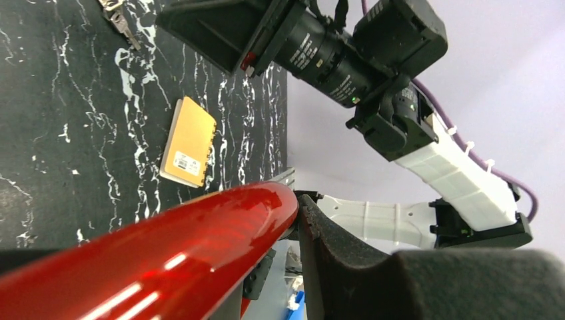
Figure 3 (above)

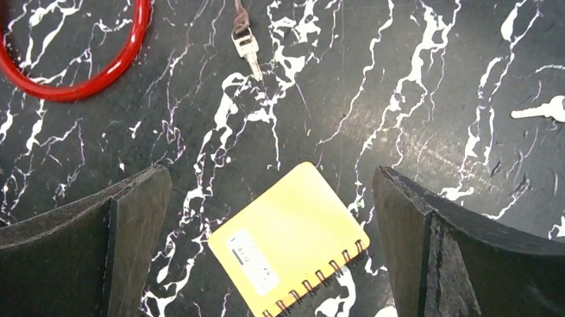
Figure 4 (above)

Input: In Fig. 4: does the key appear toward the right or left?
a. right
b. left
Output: a.
